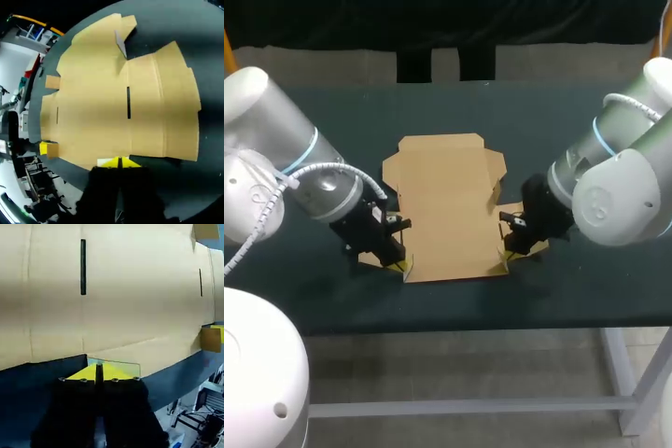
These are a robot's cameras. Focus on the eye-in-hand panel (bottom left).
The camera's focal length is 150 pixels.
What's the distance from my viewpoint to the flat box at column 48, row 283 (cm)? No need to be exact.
around 9 centimeters
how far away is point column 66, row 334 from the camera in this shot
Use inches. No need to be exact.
around 4 inches
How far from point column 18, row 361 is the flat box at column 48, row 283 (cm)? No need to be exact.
around 6 centimeters
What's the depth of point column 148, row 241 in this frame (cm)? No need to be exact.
around 13 centimeters
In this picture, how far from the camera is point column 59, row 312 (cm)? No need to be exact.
around 10 centimeters
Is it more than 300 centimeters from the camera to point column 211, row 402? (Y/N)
N
